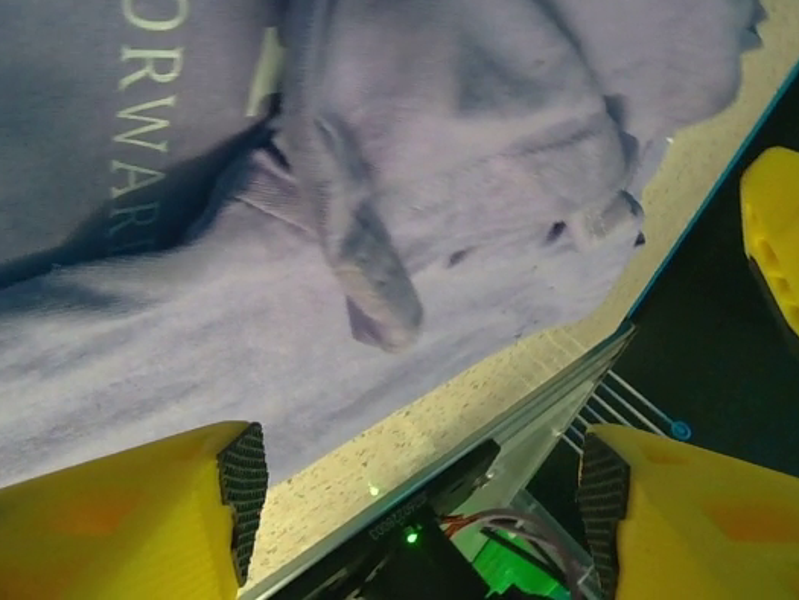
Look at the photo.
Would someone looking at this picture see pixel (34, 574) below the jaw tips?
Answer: Yes.
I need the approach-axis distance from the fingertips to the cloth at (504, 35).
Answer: To be level with the cloth at (504, 35), the gripper must still advance 0.051 meters.
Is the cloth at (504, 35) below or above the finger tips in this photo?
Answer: The cloth at (504, 35) appears above the finger tips in the photo.
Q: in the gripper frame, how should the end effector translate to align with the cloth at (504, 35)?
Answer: In the wrist camera view, aligning the jaws with the cloth at (504, 35) takes a move of 0.016 meters right and 0.055 meters up.
